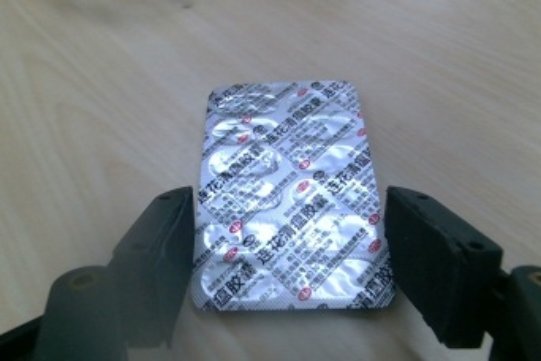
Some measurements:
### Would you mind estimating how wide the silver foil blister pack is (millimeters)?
Probably around 51 millimeters.

